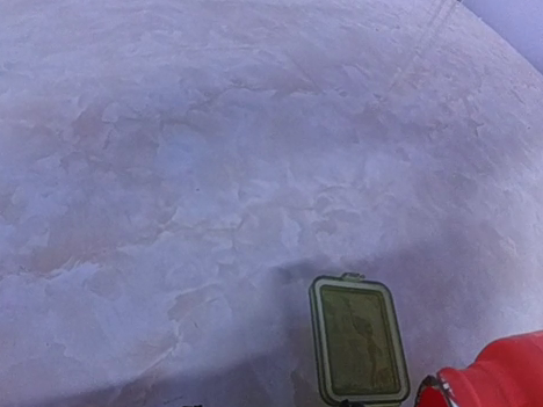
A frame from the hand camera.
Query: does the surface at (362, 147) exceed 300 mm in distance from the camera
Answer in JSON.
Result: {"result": false}
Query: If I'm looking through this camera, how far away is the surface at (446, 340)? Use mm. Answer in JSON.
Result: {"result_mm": 146}
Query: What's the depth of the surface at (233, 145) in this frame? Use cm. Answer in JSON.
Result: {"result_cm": 17.4}
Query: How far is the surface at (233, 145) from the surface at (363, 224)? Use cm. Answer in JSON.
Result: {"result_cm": 6.5}
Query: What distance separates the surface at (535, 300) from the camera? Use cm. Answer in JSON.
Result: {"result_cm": 17.8}
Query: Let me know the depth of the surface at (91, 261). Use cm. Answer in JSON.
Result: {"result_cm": 12.2}
